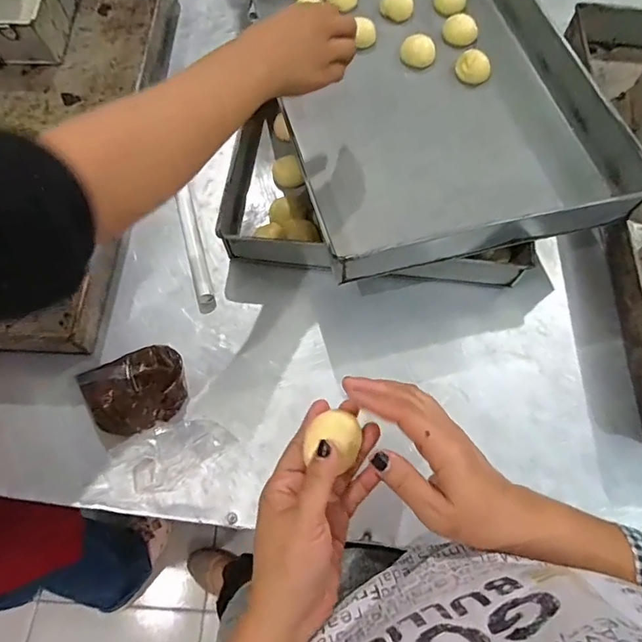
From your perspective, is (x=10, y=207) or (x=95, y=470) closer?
(x=95, y=470)

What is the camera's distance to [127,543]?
1111 mm

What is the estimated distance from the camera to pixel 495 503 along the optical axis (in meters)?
0.317

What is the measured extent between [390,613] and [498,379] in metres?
0.325

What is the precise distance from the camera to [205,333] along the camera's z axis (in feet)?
1.790

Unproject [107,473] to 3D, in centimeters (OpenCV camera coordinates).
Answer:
(-20.9, 14.9, 47.6)

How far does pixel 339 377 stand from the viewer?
0.531m

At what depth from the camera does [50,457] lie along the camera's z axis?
500 millimetres

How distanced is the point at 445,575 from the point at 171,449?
303 mm

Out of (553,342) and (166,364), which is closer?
(166,364)

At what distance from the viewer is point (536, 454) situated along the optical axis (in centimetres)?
50.2

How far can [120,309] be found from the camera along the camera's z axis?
1.862ft

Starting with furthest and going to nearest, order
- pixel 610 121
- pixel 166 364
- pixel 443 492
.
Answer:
pixel 610 121
pixel 166 364
pixel 443 492

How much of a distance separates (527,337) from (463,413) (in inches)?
4.87

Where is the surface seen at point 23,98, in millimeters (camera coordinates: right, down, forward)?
(-429, -322, 682)

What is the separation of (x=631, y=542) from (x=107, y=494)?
0.454 meters

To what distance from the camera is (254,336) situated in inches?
21.45

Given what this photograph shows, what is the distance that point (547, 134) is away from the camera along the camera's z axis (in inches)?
23.41

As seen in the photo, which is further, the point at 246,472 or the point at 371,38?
the point at 371,38

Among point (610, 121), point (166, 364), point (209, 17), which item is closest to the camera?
point (166, 364)

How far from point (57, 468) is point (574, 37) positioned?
912 mm

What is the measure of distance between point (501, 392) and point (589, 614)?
0.348m

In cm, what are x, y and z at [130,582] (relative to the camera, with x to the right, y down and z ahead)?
(-44.8, 61.8, 115.3)
